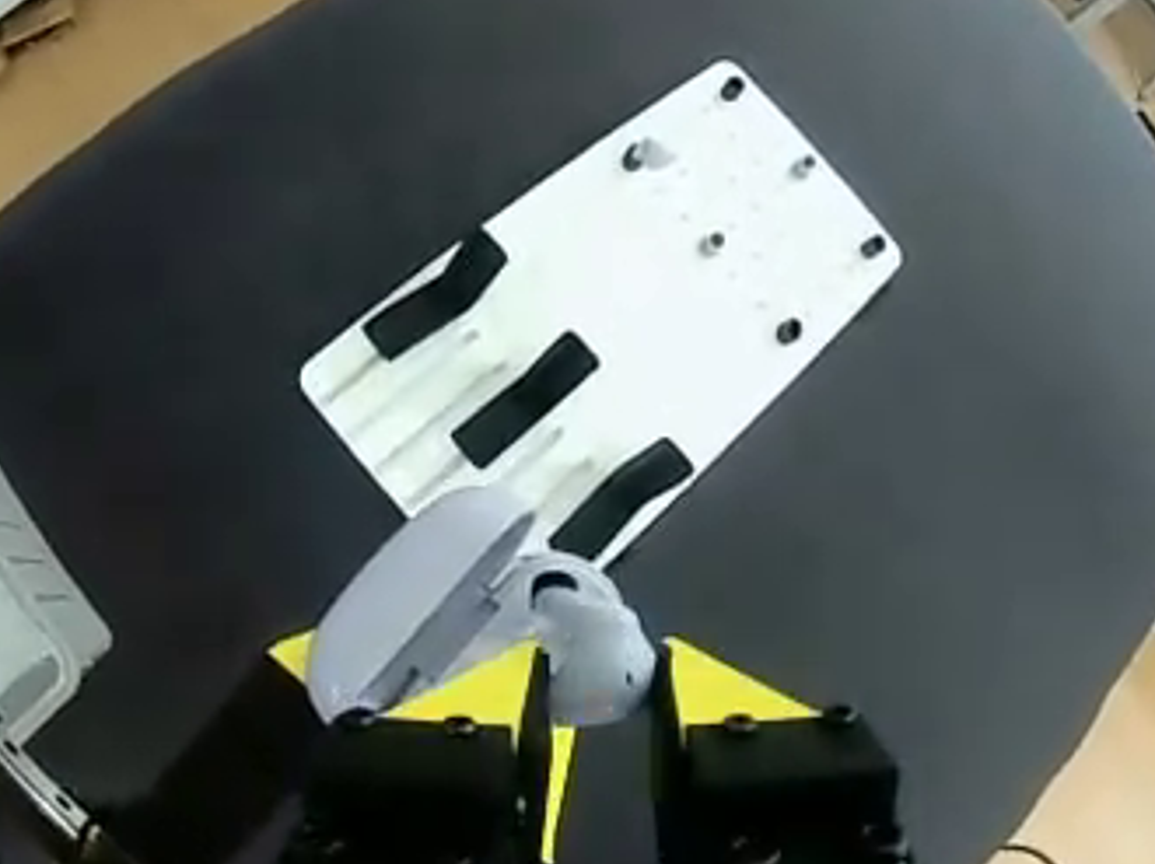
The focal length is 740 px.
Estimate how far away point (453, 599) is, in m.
0.110
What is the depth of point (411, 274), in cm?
34.4
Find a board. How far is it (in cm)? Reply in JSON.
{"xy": [670, 271], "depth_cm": 37.0}
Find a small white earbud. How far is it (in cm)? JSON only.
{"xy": [593, 610], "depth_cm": 11.4}
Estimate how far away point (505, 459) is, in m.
0.332
